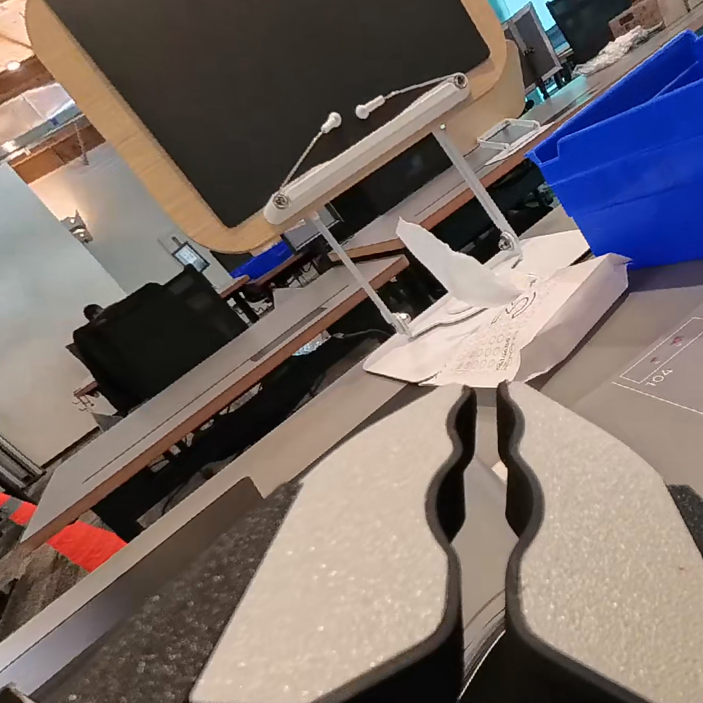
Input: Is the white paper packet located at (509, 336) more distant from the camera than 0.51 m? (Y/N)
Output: N
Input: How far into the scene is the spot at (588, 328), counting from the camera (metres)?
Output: 0.35 m
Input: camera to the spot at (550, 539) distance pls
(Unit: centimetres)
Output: 8 cm
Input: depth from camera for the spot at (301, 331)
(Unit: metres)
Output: 1.72 m
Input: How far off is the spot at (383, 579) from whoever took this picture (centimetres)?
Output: 8 cm
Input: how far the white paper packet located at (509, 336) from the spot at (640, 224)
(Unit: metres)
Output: 0.11 m
